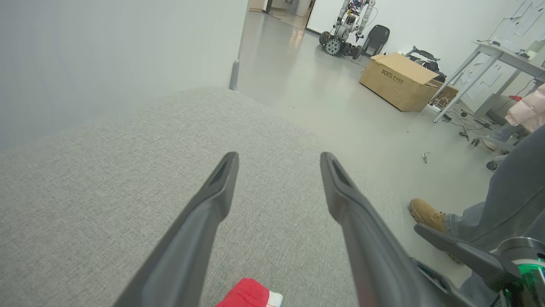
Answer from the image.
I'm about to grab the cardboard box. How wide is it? 0.43 m
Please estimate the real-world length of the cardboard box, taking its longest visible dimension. 0.67 m
